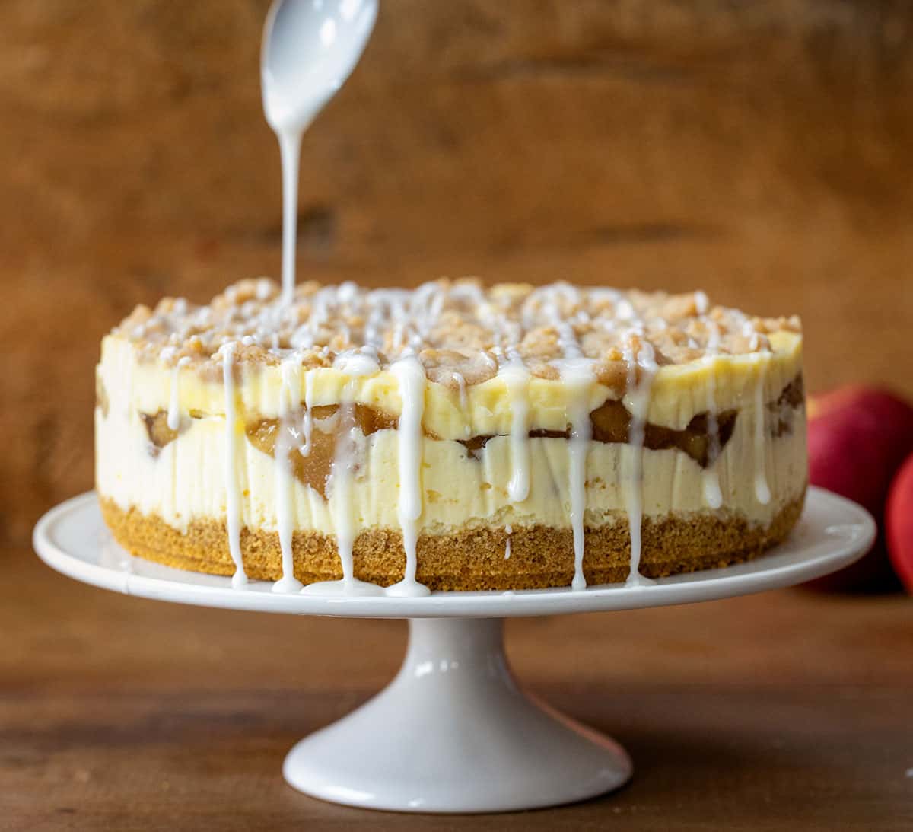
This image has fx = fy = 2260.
Prompt: Which spans more at its longest, the white cake stand at pixel (456, 667) or the graham cracker crust at pixel (462, 551)?
Response: the white cake stand

Prompt: Determine the length of the cream cheese filling at pixel (440, 479). Report lengths in cm.
Response: roughly 22.1 cm

